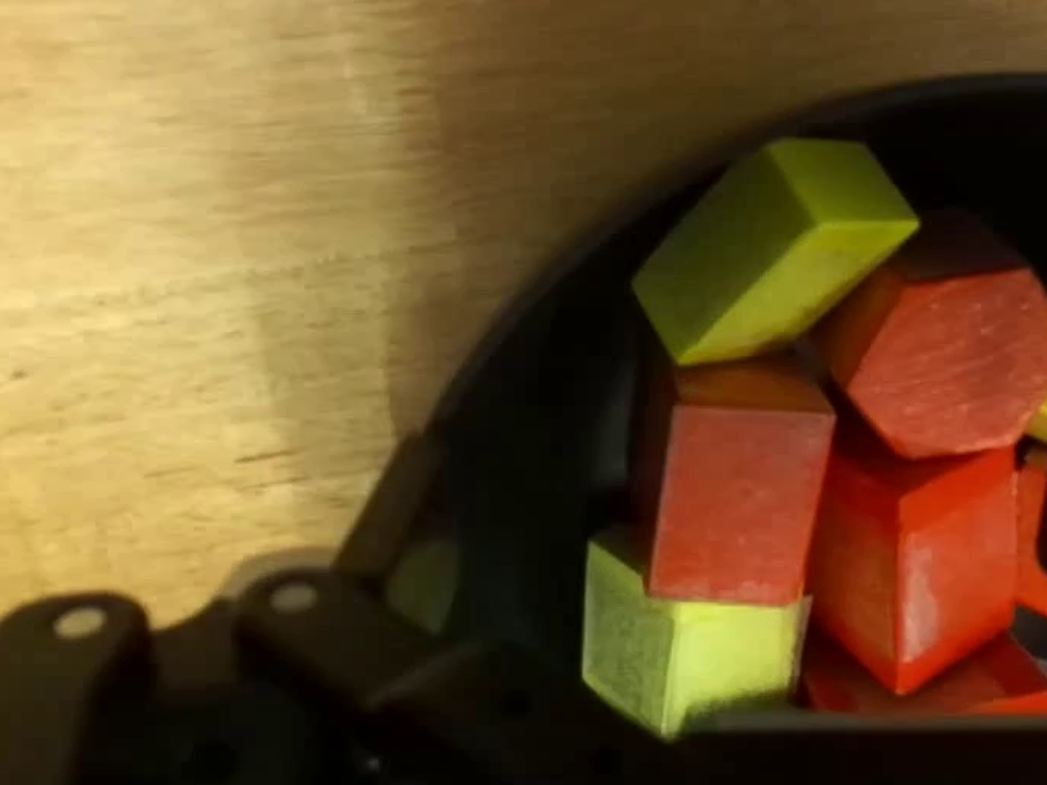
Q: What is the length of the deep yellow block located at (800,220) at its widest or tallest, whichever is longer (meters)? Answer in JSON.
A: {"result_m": 0.044}
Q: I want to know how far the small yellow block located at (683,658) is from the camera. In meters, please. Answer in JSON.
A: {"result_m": 0.201}
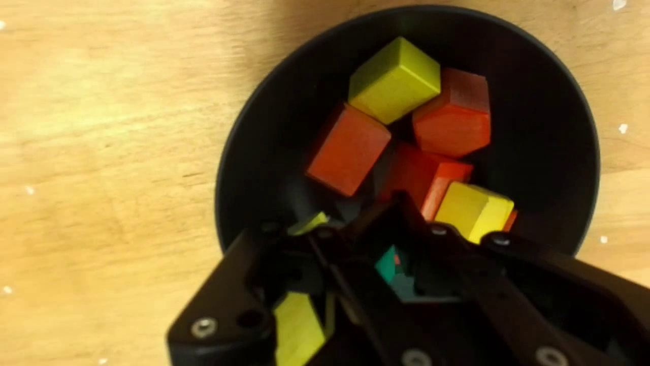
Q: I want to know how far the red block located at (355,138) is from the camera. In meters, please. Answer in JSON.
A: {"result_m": 0.187}
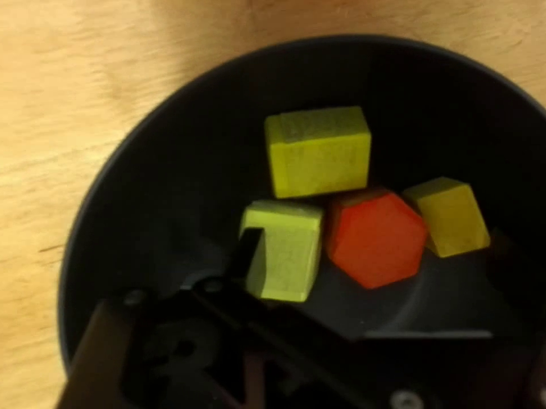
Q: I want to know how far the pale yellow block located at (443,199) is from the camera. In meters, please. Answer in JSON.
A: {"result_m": 0.161}
